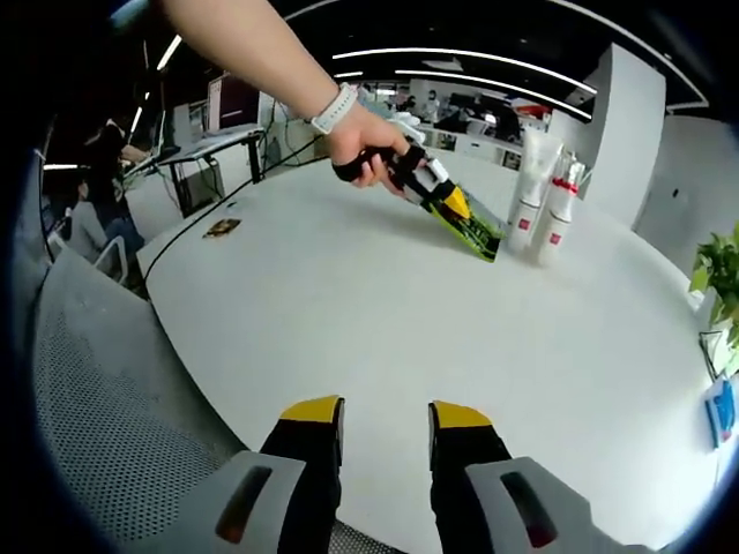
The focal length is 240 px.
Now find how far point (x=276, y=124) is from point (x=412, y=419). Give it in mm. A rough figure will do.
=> 4048 millimetres
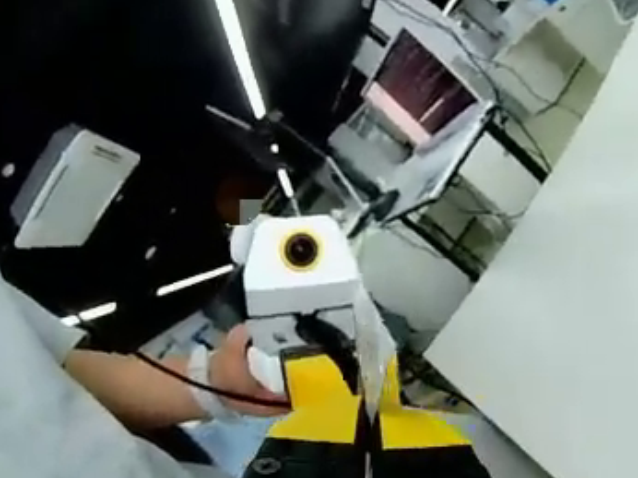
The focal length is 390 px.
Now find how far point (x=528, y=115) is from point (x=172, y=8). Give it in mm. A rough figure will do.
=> 3358 millimetres
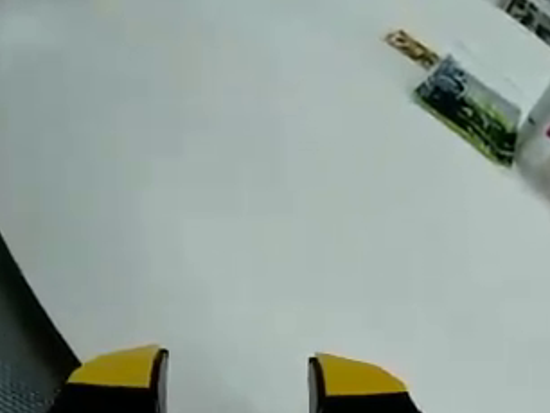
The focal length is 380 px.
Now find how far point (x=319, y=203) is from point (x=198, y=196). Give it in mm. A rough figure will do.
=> 68 millimetres
